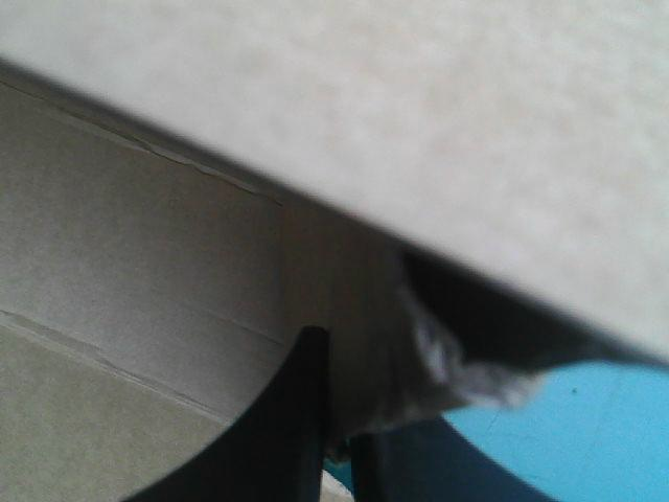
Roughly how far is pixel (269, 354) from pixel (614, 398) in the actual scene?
Approx. 201 mm.
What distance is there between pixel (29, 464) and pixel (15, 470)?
Approx. 10 mm.
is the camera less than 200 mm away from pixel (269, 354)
Nope.
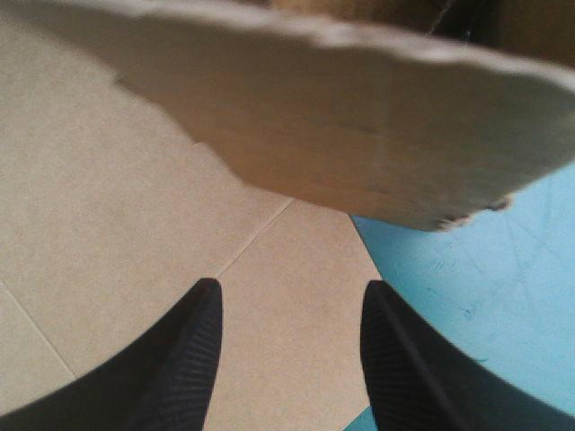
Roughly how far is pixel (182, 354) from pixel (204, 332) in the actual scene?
Approx. 17 mm.
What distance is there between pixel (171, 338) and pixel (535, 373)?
Approx. 194 mm.
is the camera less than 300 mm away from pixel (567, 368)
Yep.
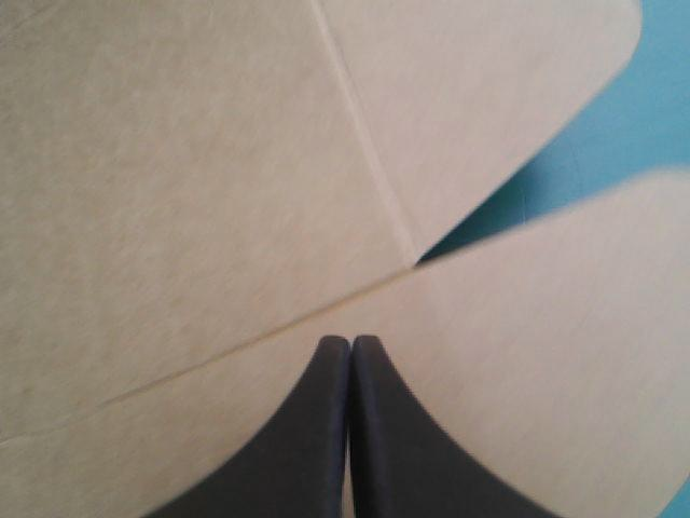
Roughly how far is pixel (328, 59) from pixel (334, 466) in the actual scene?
Approx. 211 mm.
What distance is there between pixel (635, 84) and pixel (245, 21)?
Approx. 183 mm.
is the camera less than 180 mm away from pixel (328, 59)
Nope.
